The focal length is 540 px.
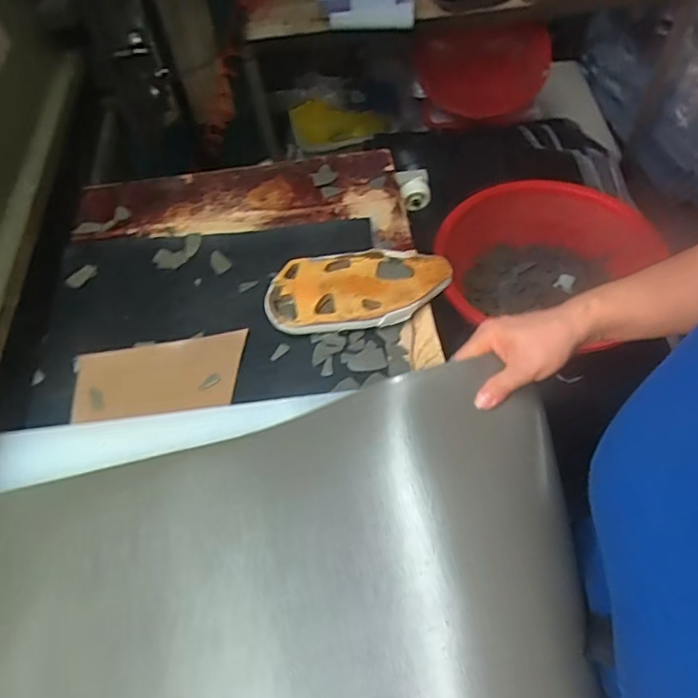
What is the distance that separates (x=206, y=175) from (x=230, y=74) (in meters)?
0.882

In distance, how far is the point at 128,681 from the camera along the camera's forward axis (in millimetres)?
408

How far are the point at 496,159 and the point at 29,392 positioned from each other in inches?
43.49

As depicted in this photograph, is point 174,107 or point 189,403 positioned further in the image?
point 174,107

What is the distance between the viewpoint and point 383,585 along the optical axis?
413mm

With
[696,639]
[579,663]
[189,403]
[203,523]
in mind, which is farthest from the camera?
[189,403]

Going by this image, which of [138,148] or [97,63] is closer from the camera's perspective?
[97,63]

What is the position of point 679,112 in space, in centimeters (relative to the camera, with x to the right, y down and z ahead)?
(98.4, -70.3, 159.2)

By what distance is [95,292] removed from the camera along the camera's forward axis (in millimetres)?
674

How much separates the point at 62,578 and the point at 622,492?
1.440 ft

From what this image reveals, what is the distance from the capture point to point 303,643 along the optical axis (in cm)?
40.7

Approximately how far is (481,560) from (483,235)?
0.748 metres

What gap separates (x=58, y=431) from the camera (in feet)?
1.749

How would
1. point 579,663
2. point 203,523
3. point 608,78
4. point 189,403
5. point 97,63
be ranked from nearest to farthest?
point 579,663 < point 203,523 < point 189,403 < point 97,63 < point 608,78

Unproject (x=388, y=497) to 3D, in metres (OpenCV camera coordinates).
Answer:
(0.032, 0.122, 0.439)

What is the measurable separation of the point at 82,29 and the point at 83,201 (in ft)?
0.823

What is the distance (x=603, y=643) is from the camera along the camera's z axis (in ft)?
1.263

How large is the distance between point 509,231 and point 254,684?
88.6 centimetres

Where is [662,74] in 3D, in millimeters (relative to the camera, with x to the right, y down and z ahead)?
(922, -809, 1575)

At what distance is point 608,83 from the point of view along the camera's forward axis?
1.887m

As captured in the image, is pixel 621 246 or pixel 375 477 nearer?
pixel 375 477

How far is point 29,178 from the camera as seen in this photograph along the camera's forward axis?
643mm

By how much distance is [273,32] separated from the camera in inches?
55.97
